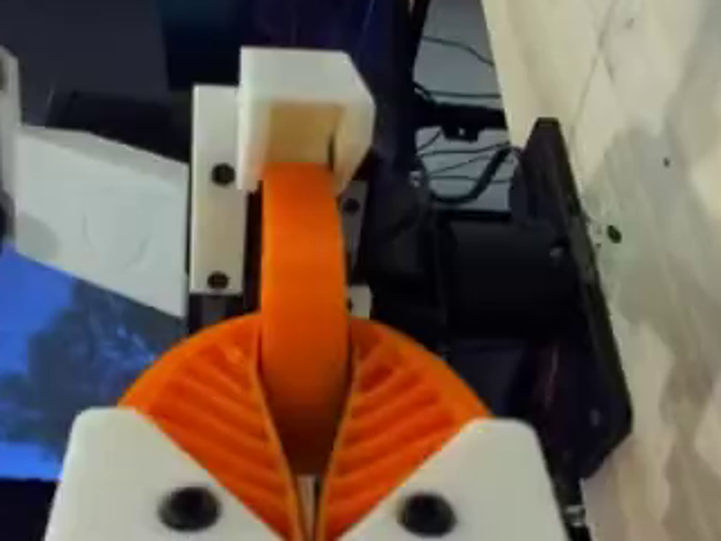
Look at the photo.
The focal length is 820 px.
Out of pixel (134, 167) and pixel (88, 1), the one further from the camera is pixel (88, 1).
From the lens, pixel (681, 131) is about 35.4 cm away.
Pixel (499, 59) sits 61.1 cm from the camera.
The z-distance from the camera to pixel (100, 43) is 297.5 cm.
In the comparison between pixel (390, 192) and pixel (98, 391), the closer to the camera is pixel (390, 192).
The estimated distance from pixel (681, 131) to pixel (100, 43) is 294.3 cm.
